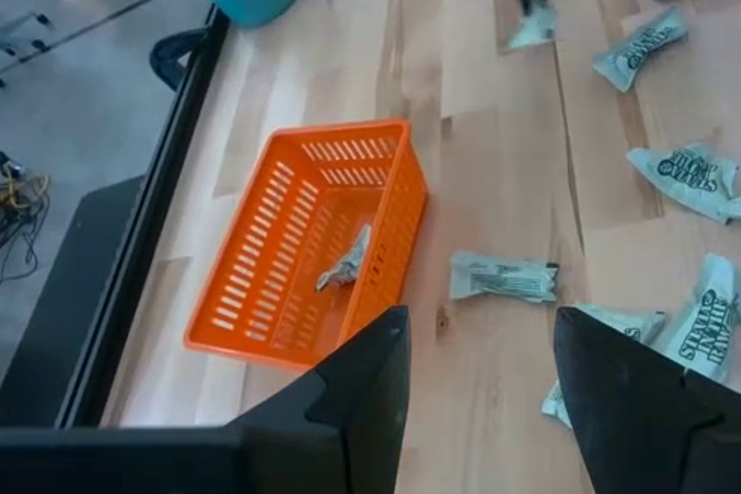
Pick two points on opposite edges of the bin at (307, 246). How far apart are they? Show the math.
Physical size ≈ 11.8 cm
Edge pixels: (238, 209), (406, 280)
Size in pixels = √((406 − 238)² + (280 − 209)²) = 182 px
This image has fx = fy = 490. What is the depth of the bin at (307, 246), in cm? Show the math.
Depth = focal length × physical size / size in pixels = 490 × 11.8 / 182 = 31.8 cm
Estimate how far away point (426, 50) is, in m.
0.394
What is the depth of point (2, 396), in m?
1.821
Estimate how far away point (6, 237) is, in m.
2.362
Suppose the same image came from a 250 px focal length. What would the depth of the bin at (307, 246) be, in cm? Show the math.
Depth = focal length × physical size / size in pixels = 250 × 11.8 / 182 = 16.2 cm
